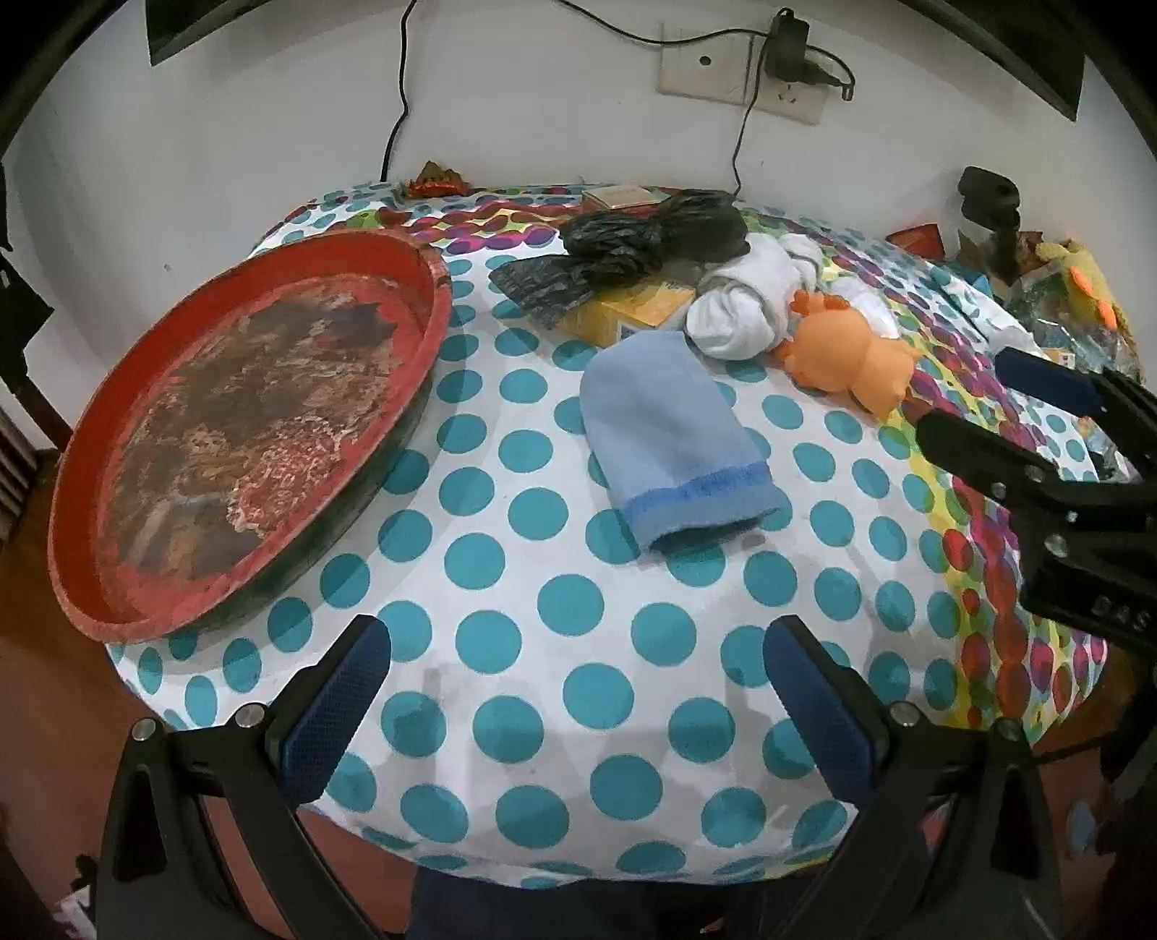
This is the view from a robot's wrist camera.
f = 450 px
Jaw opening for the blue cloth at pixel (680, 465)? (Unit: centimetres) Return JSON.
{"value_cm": 5.7}
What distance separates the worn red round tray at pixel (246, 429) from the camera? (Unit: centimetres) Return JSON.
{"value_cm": 20.9}
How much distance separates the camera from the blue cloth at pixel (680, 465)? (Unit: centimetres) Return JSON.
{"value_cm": 16.3}
